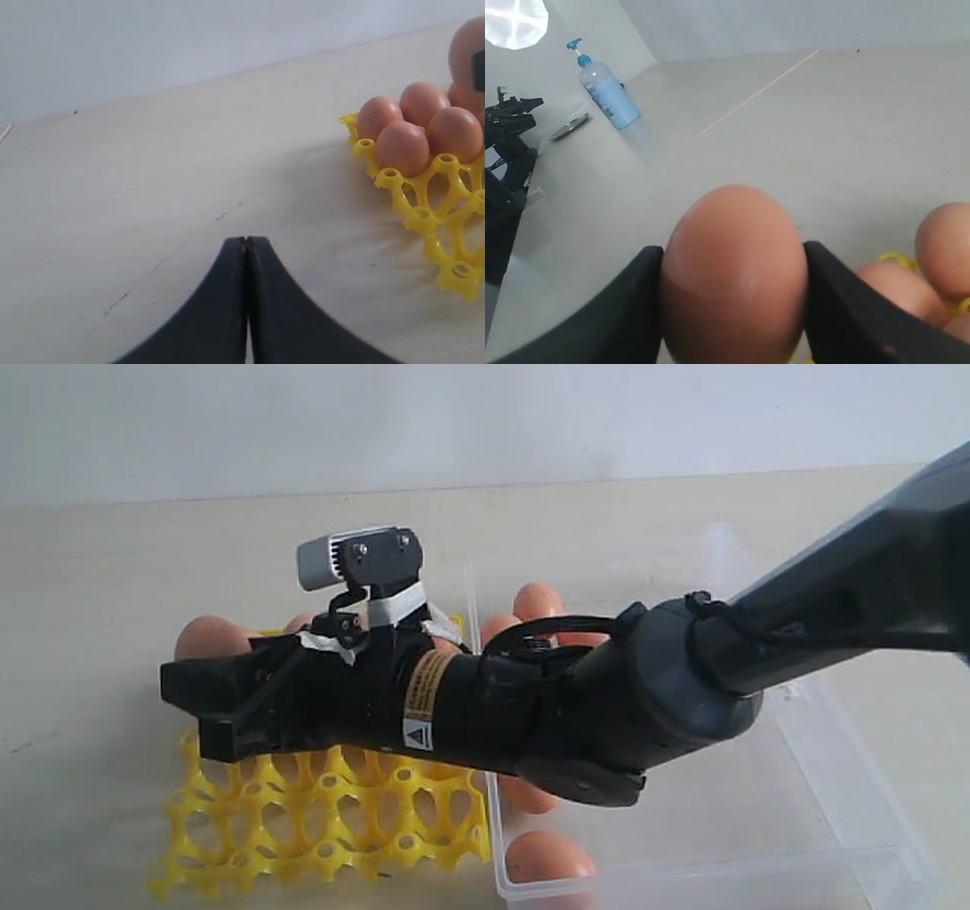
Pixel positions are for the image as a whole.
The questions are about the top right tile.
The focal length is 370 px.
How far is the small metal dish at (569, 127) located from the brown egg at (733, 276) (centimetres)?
163.9
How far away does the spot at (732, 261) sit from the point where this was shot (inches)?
3.5
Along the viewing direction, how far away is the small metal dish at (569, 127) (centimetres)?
157.6
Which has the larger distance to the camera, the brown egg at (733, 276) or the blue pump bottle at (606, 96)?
blue pump bottle
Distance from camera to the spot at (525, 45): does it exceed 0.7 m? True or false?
True.
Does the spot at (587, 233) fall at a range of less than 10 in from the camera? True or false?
False.
